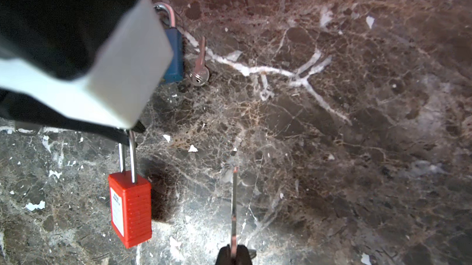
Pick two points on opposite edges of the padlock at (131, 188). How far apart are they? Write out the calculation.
Physical size ~ 3.4 cm
Endpoints: (109, 190), (151, 187)
Size in the image = sqrt((151 - 109)**2 + (190 - 187)**2) = 42 px
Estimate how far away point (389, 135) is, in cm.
13.6
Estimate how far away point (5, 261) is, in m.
0.229
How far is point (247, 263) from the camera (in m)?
0.077
